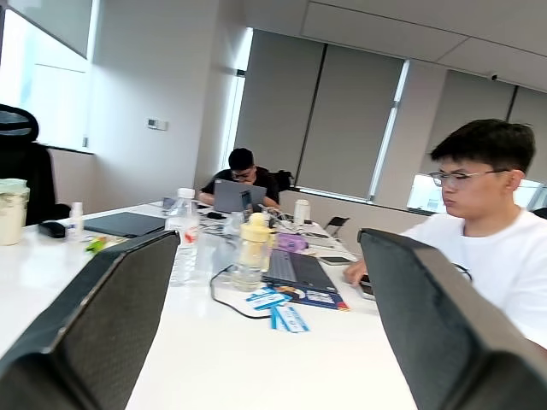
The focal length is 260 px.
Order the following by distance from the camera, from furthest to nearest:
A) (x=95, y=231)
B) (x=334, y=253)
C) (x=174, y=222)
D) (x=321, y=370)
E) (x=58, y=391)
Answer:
(x=334, y=253) > (x=95, y=231) > (x=174, y=222) > (x=321, y=370) > (x=58, y=391)

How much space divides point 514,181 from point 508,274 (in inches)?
8.90

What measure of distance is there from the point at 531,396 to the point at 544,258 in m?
0.785

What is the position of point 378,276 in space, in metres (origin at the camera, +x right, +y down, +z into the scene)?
(0.036, 0.019, 0.088)

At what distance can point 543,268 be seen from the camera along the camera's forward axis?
0.567m

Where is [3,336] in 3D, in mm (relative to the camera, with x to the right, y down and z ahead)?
(-378, 164, 355)

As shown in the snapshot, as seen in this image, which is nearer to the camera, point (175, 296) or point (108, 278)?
point (108, 278)

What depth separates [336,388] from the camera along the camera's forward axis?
387 millimetres

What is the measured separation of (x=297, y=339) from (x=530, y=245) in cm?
60.7

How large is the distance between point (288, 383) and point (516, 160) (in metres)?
0.704

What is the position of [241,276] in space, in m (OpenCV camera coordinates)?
(-0.076, 0.139, 0.641)

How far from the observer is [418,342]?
2.61 inches

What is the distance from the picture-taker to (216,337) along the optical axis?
0.450 m

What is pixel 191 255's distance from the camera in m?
0.614

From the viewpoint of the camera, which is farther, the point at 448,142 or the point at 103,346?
the point at 448,142

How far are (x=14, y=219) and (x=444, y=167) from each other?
1.103 metres

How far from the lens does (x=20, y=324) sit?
387 mm

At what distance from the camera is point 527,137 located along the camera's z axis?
1.945 ft

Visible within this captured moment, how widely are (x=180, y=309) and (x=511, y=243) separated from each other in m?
0.797

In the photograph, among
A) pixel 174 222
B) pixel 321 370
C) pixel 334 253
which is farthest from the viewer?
pixel 334 253

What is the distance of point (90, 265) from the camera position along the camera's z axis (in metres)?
0.066

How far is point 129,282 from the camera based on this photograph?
0.229 ft

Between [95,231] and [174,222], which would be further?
[95,231]
